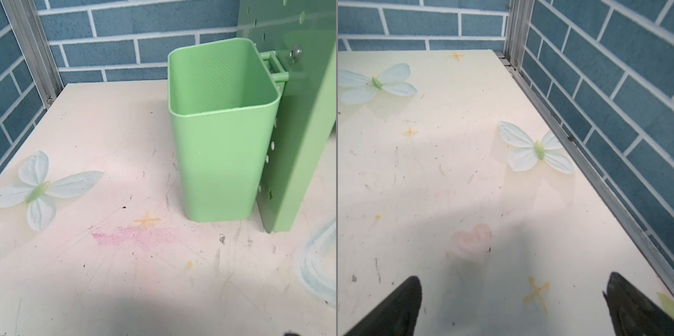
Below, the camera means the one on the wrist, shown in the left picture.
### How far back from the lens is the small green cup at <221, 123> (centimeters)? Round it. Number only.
16

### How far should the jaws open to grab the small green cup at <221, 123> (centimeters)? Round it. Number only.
6

